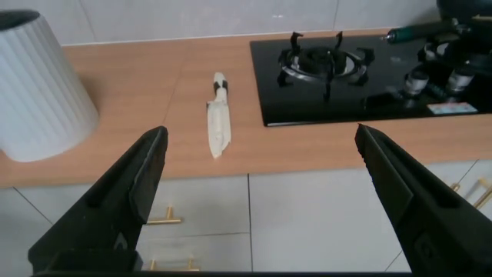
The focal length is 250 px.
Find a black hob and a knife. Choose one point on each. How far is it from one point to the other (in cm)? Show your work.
Black hob: pixel (332, 79), depth ≈ 54.1 cm
Knife: pixel (217, 108), depth ≈ 46.7 cm
Offset in the image plane ≈ 25.0 cm
Depth offset = 54.1 - 46.7 = 7.4 cm
Total distance = √(offset in the image plane² + depth offset²) = √(25.0² + 7.4²) = 26.1 cm
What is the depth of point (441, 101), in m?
0.476
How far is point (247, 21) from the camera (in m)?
0.808
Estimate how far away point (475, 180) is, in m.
0.456
